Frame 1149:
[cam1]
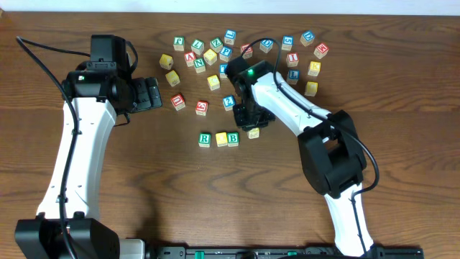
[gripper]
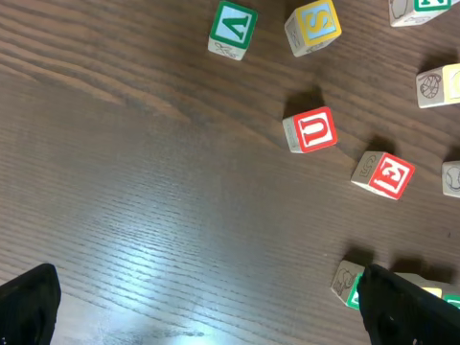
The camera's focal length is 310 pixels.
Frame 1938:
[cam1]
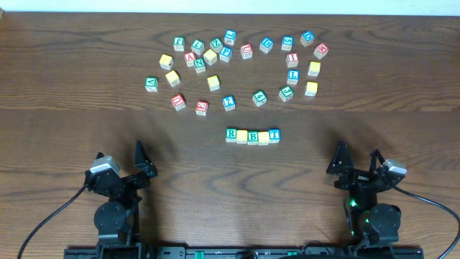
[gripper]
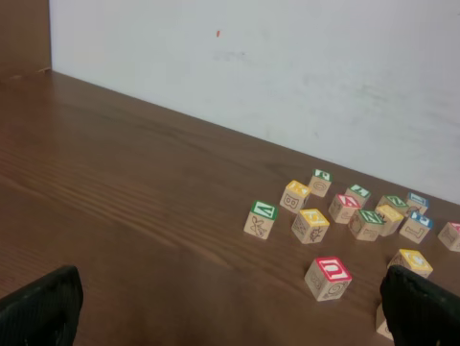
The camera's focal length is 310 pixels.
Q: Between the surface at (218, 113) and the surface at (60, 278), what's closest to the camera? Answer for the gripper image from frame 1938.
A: the surface at (60, 278)
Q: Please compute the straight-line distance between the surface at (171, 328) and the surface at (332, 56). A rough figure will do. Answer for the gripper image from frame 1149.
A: 280 mm
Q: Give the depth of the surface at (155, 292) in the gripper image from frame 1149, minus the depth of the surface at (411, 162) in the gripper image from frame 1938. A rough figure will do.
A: -303 mm
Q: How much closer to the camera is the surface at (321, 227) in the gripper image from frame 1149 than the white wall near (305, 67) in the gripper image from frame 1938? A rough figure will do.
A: 263 mm
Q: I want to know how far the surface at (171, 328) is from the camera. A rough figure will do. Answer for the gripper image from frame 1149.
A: 278 mm
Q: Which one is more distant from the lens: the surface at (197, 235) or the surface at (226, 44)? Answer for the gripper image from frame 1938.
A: the surface at (226, 44)
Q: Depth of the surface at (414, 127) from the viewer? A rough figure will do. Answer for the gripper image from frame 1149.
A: 288 mm
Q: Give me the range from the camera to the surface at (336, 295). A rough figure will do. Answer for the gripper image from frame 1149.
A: 293 mm
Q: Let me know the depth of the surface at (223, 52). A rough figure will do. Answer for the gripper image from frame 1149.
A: 253 mm
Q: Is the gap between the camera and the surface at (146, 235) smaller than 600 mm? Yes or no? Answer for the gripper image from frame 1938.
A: yes
